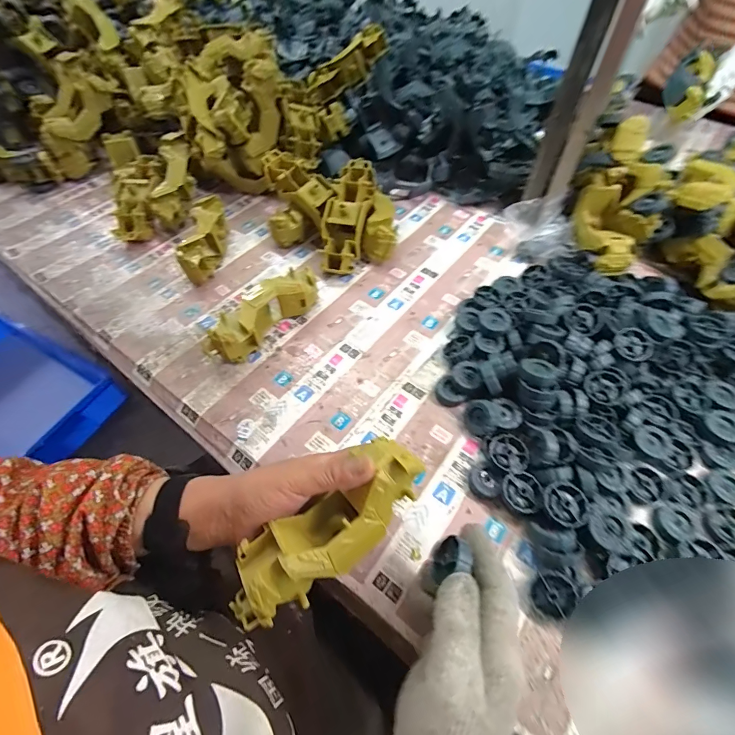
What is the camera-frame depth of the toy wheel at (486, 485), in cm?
39.5
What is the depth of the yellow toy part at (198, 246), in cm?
60.3
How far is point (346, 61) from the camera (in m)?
0.663
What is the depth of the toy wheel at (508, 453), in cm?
40.2
